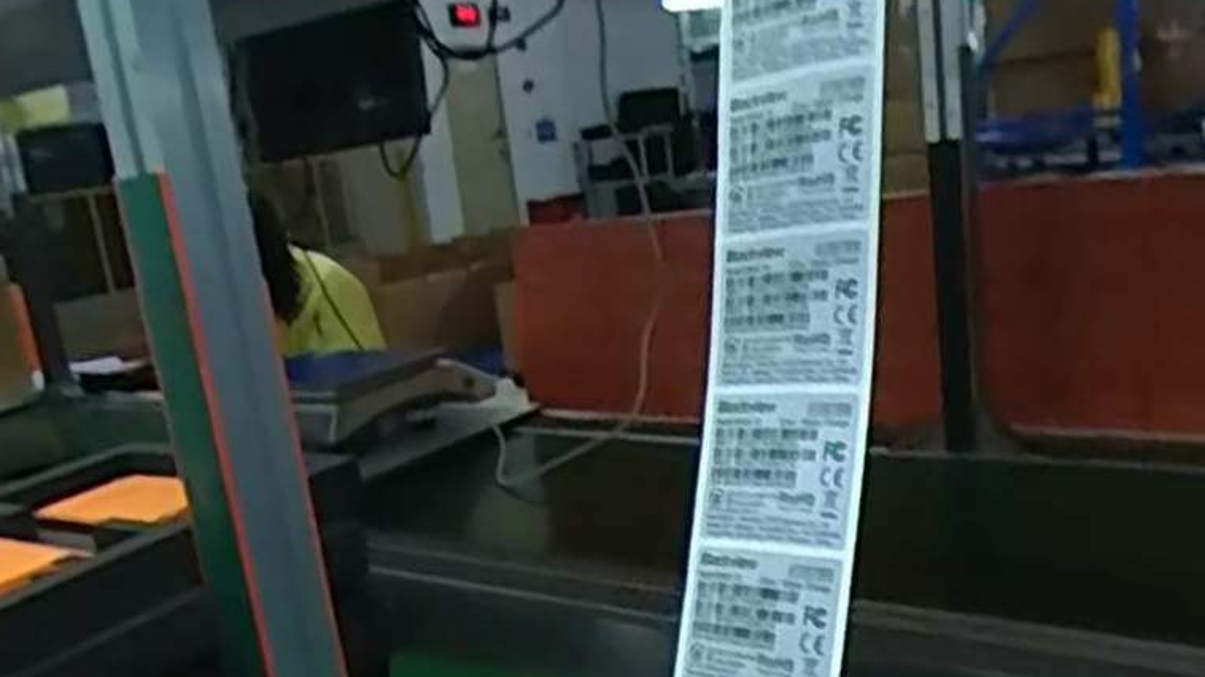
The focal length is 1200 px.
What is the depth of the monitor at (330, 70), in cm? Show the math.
Endpoints: (233, 99), (422, 61)
Actual size ≈ 26.6 cm
Size in the image = √((422 − 233)² + (99 − 61)²) = 193 px
Depth = focal length × actual size / size in the image = 1200 × 26.6 / 193 = 165.4 cm
